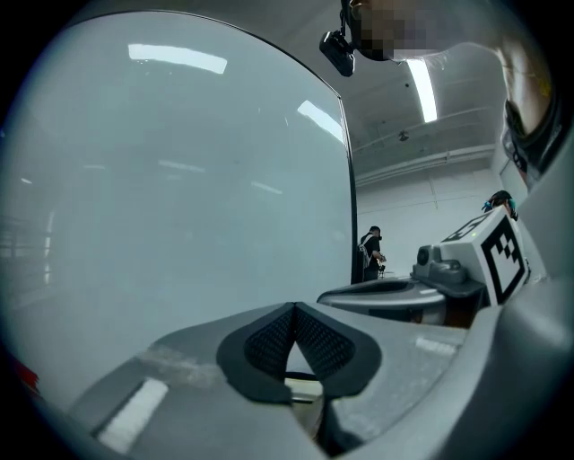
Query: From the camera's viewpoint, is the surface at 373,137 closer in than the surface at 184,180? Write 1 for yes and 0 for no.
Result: 0
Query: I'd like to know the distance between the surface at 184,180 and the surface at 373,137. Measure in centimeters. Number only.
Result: 322
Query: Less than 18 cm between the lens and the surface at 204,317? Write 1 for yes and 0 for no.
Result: 1
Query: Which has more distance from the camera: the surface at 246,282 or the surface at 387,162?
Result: surface at 387,162
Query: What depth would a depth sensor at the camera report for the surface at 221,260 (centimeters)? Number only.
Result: 13
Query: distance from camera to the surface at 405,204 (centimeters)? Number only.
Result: 244
